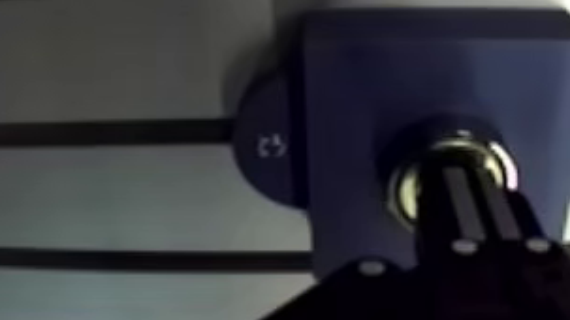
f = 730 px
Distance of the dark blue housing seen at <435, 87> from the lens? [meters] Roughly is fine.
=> 0.18 m
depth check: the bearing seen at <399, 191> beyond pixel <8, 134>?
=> No
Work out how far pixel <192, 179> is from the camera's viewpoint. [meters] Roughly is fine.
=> 0.23 m
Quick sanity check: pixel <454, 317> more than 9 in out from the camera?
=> No
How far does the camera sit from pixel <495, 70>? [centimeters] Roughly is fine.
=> 18 cm
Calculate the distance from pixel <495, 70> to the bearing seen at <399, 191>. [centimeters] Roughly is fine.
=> 4 cm
